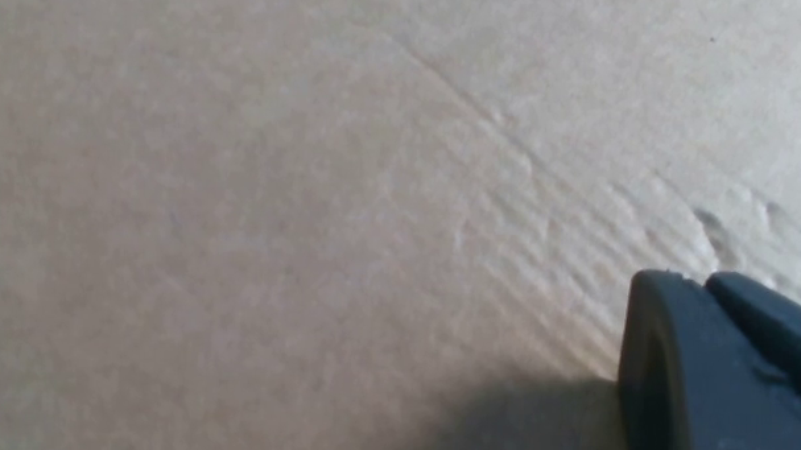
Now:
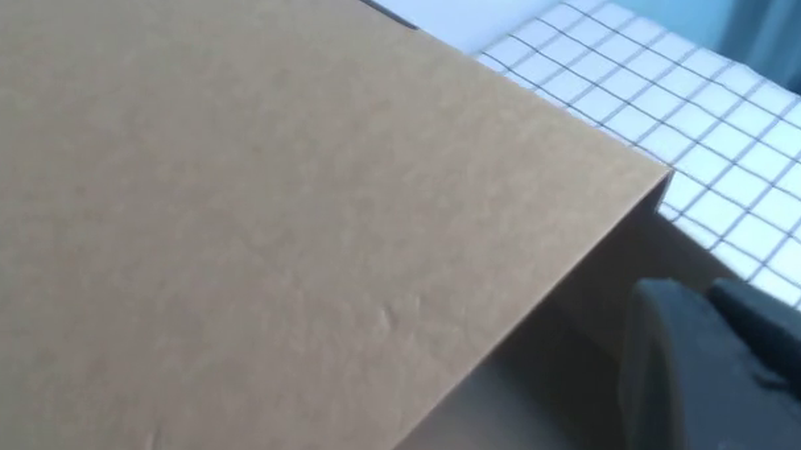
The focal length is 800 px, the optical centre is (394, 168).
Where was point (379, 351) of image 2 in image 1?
hidden
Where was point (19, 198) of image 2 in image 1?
out of view
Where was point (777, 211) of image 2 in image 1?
out of view
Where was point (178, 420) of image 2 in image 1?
out of view
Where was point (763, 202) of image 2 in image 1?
out of view
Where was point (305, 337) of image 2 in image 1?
[517, 299]
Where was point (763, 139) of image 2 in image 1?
out of view
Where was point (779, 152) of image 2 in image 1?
out of view
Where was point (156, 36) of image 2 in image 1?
out of view
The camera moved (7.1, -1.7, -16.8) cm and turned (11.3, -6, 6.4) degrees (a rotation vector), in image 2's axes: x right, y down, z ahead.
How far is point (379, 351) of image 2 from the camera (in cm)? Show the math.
Match in image 1: hidden, so can't triangulate
Depth by eye ≈ 29.0 cm
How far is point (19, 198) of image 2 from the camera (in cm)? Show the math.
Match in image 1: out of view, so can't triangulate
Depth by eye ≈ 34.1 cm
